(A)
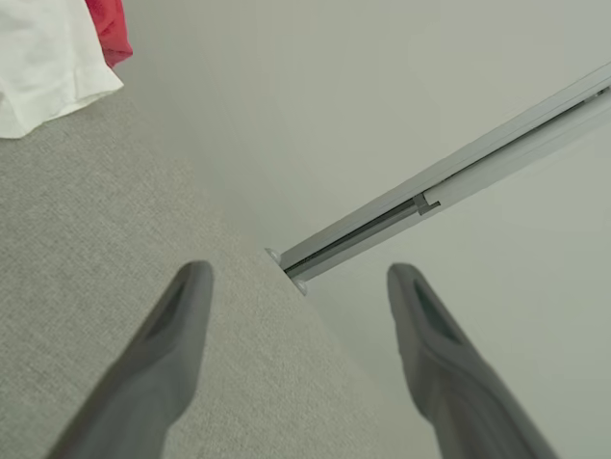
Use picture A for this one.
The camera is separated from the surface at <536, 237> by 29.2 inches.
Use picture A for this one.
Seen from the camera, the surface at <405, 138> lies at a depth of 27.0 inches.
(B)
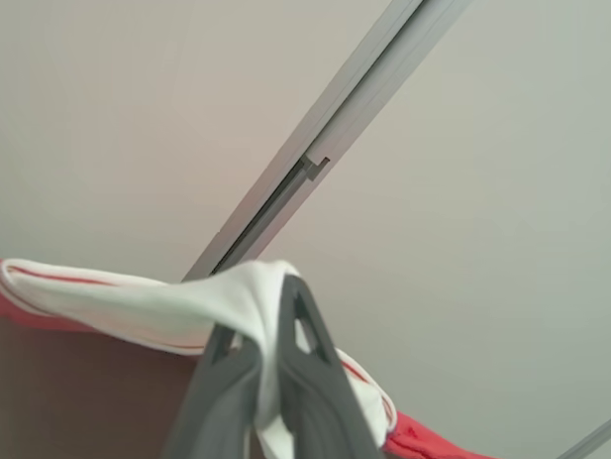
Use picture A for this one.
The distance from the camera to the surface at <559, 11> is 23.4 inches.
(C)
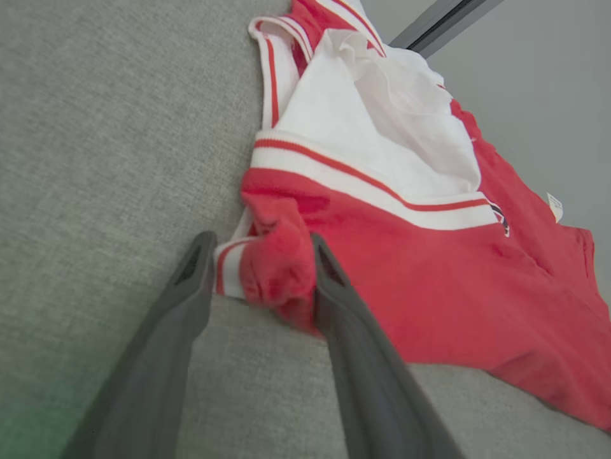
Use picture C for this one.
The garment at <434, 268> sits 6.3 inches from the camera.
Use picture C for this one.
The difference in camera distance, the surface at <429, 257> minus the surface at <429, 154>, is -1.1 inches.
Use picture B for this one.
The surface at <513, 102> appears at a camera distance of 25.0 inches.
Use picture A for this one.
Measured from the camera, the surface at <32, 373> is 7.5 inches away.
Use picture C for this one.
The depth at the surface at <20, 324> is 2.6 inches.
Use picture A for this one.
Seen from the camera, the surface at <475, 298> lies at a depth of 31.6 inches.
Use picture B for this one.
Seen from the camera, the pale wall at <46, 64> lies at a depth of 18.3 inches.
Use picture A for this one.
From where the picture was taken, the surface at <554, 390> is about 34.4 inches away.
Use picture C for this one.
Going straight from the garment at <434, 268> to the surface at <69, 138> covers 6.3 inches.
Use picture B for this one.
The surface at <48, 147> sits 19.8 inches from the camera.
